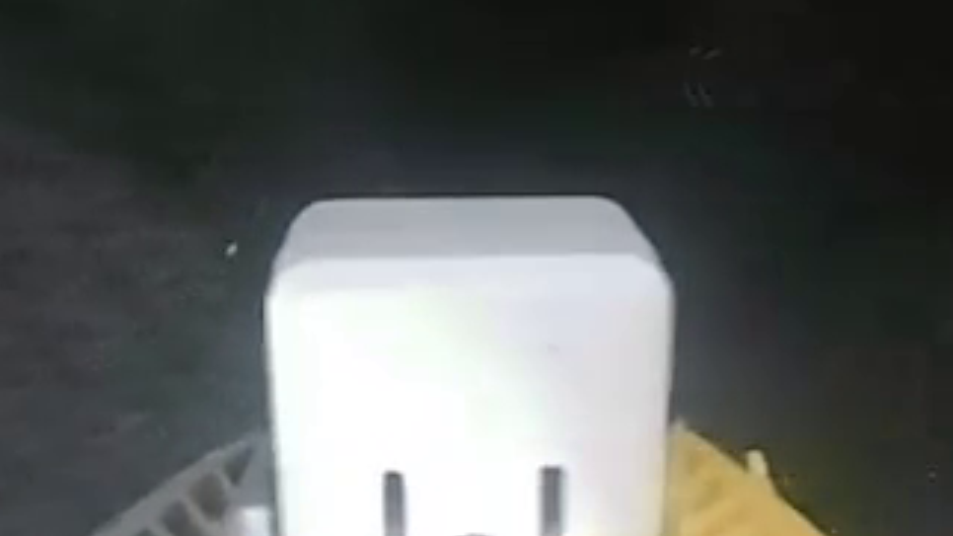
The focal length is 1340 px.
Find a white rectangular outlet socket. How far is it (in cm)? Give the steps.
Location: (472, 347)
Edges: (282, 530), (658, 530)
Span in pixels = 658 - 282 = 376 px
Actual span: about 3.1 cm
Distance = focal length * actual span / span in pixels = 1340 * 3.1 / 376 = 11.0 cm
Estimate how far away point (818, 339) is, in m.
0.159
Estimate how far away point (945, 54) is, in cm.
14.0
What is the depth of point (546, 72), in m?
0.135
